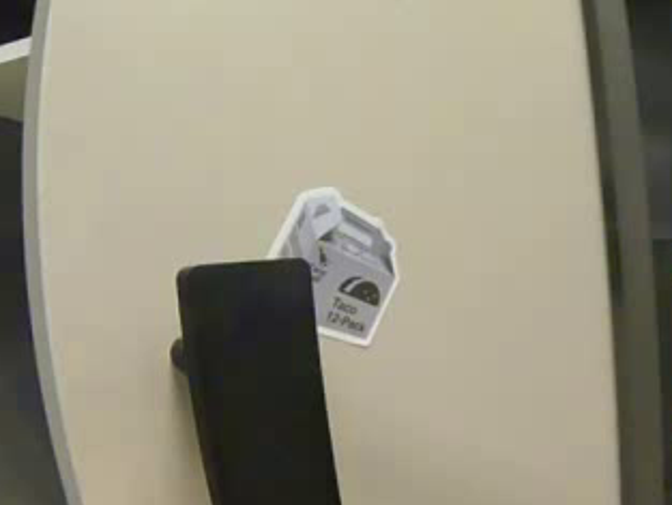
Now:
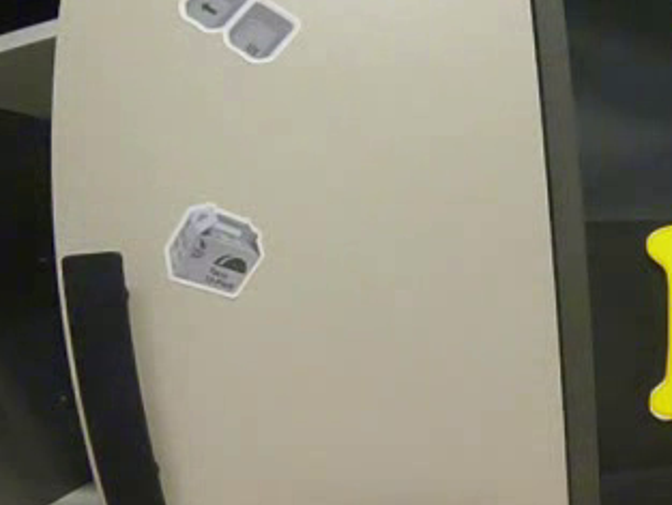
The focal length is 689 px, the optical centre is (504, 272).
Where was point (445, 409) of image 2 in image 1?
[505, 445]
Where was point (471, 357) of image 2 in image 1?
[534, 390]
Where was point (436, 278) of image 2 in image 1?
[498, 306]
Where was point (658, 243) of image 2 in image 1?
out of view
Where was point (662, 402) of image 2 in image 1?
out of view
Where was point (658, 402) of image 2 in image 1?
out of view
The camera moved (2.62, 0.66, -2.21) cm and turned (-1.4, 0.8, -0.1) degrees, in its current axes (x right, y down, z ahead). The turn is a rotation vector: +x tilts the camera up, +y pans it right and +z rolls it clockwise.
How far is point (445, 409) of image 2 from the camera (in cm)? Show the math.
Same point in image 1: (505, 445)
Lens distortion: too large to triangulate
Depth ≈ 34.9 cm
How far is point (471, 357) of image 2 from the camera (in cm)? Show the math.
Same point in image 1: (534, 390)
Lens distortion: too large to triangulate
Depth ≈ 34.9 cm
